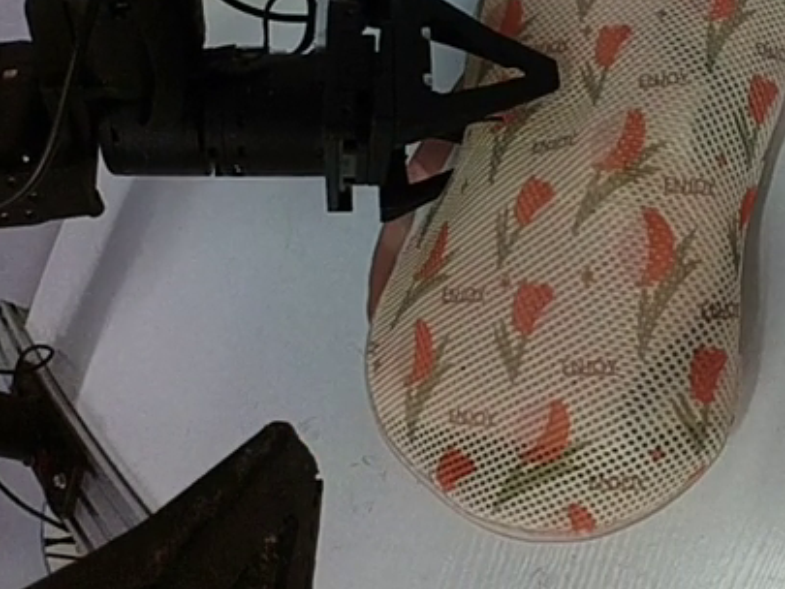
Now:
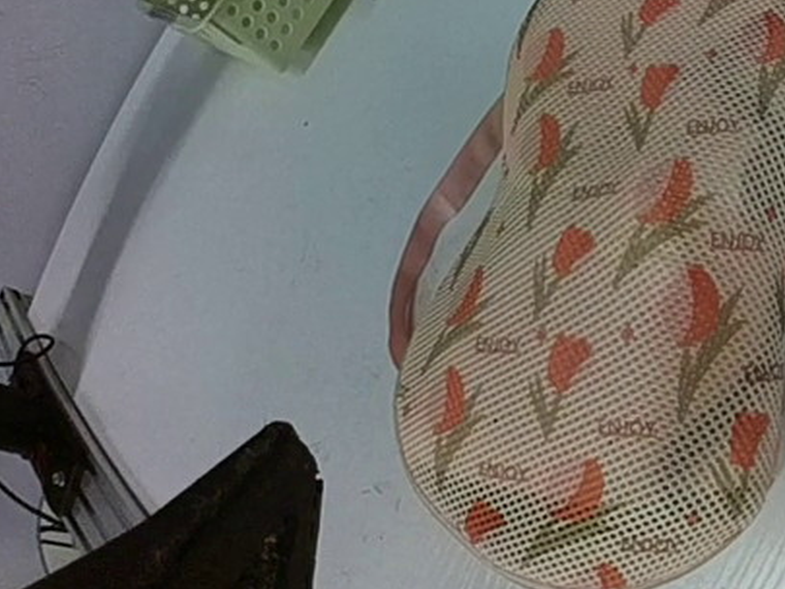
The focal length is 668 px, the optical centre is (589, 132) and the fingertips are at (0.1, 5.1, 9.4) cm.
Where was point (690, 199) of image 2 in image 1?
[643, 147]
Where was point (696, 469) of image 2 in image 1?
[658, 405]
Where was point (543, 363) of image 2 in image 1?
[507, 309]
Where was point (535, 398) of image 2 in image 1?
[501, 343]
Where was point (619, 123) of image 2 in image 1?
[576, 81]
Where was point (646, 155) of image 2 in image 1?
[601, 109]
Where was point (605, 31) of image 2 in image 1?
out of view
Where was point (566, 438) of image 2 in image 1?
[532, 381]
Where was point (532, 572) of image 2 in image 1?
[503, 516]
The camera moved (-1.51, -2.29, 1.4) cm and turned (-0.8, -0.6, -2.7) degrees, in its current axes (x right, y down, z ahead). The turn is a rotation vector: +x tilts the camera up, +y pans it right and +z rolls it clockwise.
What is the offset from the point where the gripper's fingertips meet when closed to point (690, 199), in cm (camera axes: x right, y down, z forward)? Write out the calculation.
In image 1: (643, 147)
Lens distortion: small
Without the rotation = (643, 147) rotated by (0.8, 0.6, 2.7) degrees = (649, 140)
Shift in y = 140 − 199 = -59 px
Pixels from centre = 140 − 132 = 8 px
Depth = (focal length × move down − pixels from centre × move ahead) ÷ shift = (668 × (-2.29) − 8 × 1.4) ÷ (-59) = (-1529.72 − 11.2) ÷ (-59) = -1540.92 ÷ (-59) = 26.1 cm
Right of the camera = (x − centre x) × depth ÷ focal length = (690 − 589) × 26.1 ÷ 668 = 3.9 cm
Down from the camera = (y − centre y) × depth ÷ focal length = (199 − 132) × 26.1 ÷ 668 = 2.6 cm
Offset = (right, down, depth) − fingertips = (3.9, 2.6, 26.1) − (0.1, 5.1, 9.4) = (3.8, -2.5, 16.7) cm
If I closed now, would that point be between the fingertips? no
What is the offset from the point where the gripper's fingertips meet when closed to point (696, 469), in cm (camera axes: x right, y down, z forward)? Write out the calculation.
In image 1: (658, 405)
Lens distortion: too large to triangulate
Depth ≈ 21.4 cm
Right of the camera ≈ 3.8 cm
Down from the camera ≈ 12.0 cm
Offset = (right, down, depth) − fingertips = (3.8, 12.0, 21.4) − (0.1, 5.1, 9.4) = (3.7, 6.9, 12.0) cm
If I closed now, would that point be between the fingertips? no
